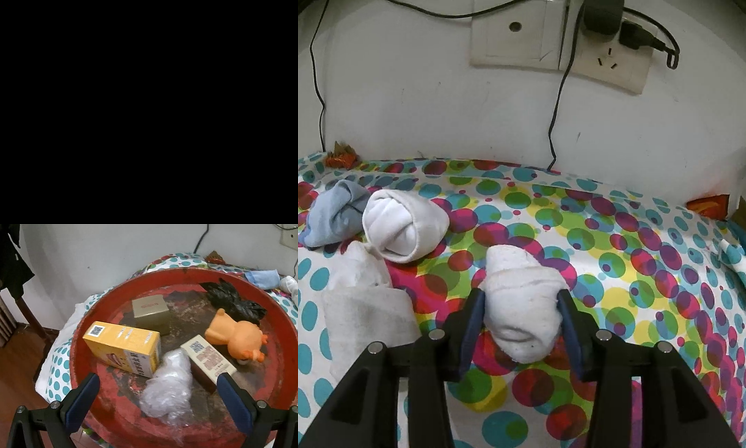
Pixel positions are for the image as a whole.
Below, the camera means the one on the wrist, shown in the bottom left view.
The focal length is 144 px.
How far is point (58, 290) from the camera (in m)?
0.69
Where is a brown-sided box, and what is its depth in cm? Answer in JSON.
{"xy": [208, 361], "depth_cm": 13.9}
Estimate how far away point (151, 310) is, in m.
0.18
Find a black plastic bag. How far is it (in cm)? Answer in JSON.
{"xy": [233, 301], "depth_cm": 19.6}
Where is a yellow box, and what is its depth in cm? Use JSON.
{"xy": [124, 350], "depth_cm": 13.6}
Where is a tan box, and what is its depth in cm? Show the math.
Position in the image: (151, 312)
Edges: (133, 316), (171, 314)
Apparent size = sqrt((171 - 133)**2 + (316 - 314)**2) = 38 px
Physical size ~ 4.8 cm
Distance from the camera = focal length * physical size / apparent size = 144 * 4.8 / 38 = 18.2 cm
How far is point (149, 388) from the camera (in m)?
0.12
